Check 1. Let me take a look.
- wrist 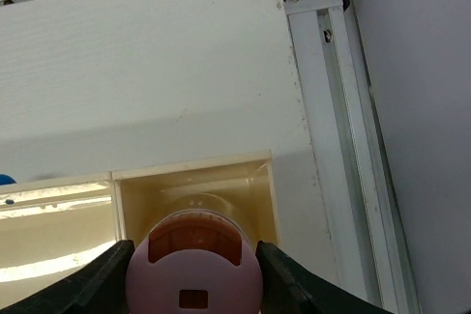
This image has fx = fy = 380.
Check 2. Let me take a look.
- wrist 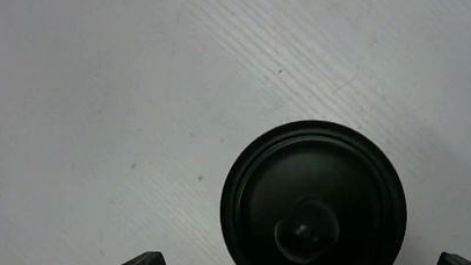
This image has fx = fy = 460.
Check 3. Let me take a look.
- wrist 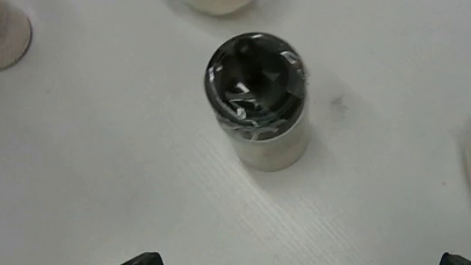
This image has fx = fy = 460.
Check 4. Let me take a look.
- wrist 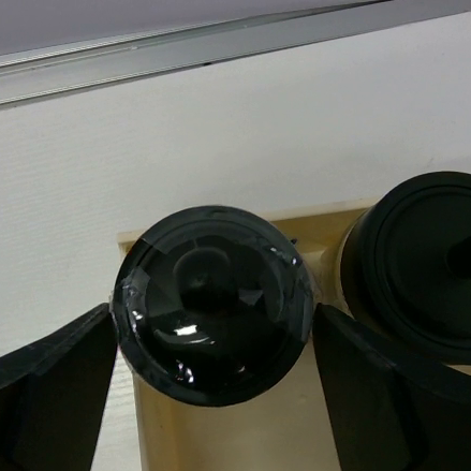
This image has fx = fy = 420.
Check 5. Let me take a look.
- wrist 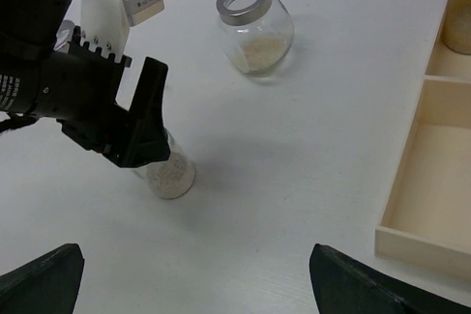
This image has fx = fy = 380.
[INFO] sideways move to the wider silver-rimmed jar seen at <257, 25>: right by 7.6 centimeters
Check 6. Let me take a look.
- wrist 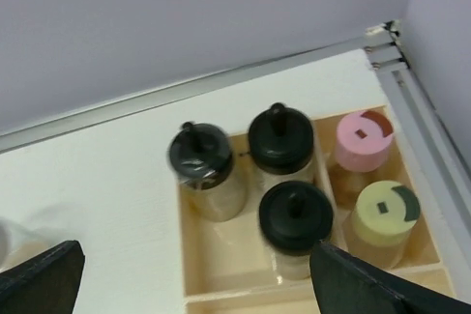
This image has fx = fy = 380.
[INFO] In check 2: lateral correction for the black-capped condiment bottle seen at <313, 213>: right by 0.4 centimeters
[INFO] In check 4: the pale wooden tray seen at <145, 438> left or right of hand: left
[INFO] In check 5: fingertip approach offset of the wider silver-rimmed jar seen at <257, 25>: 38.2 centimeters
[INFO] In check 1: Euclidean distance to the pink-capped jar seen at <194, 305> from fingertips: 3.3 centimeters
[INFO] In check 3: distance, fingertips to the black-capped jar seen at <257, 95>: 14.7 centimeters
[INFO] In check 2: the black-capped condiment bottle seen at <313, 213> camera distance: 11.0 centimeters
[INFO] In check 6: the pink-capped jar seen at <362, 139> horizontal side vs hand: right
